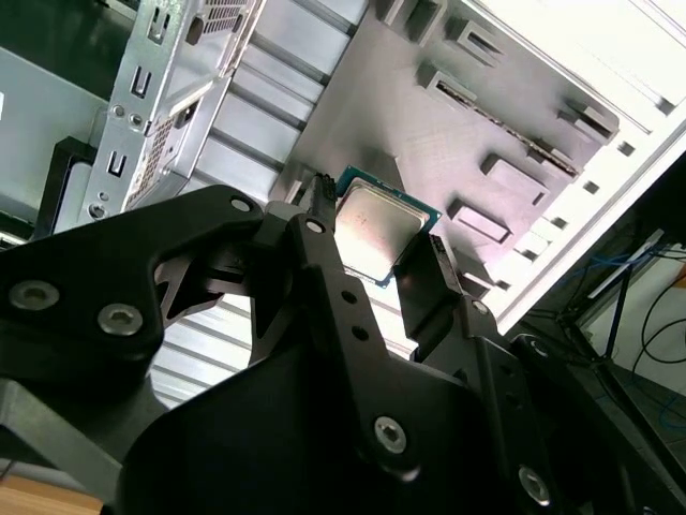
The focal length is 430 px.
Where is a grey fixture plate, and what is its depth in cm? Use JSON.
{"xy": [375, 107], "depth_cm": 32.8}
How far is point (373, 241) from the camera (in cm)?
15.5
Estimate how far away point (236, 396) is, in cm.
6.6
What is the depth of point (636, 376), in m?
1.556
